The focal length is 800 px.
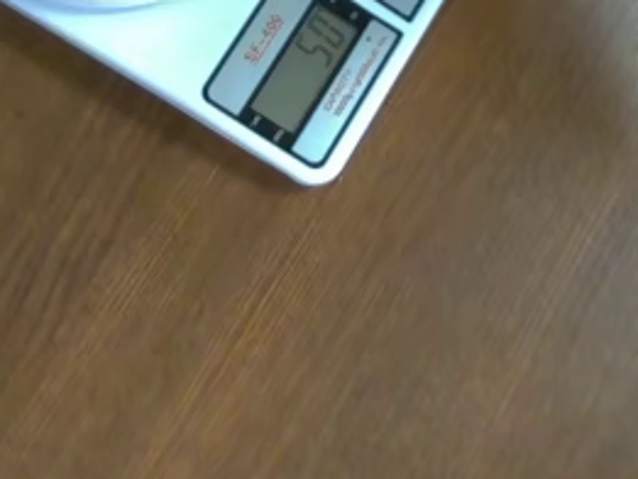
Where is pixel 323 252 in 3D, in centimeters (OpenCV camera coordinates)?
(0.2, 0.5, 32.4)

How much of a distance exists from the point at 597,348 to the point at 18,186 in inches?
9.60

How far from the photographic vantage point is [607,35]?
13.53 inches

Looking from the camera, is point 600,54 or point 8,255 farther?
point 600,54

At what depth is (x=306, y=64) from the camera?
1.028 feet

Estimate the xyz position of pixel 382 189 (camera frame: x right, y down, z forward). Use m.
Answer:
(0.026, -0.021, 0.329)

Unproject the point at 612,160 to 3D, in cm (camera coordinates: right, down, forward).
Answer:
(12.6, -3.4, 33.7)

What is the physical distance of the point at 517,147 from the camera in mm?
335

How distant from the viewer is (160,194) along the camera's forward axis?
32.3 centimetres

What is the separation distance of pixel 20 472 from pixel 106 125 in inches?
5.43

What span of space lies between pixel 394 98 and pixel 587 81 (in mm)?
86

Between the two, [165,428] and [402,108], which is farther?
[402,108]

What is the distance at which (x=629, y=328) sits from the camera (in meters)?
0.329

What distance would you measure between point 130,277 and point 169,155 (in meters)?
0.052

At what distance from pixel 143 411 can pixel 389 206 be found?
0.416 feet

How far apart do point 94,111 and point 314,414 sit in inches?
5.96

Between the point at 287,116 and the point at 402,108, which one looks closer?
the point at 287,116

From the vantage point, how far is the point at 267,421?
12.43 inches

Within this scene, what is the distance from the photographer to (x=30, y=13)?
0.306m

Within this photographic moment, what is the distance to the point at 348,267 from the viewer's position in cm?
32.4

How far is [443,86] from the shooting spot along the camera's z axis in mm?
336
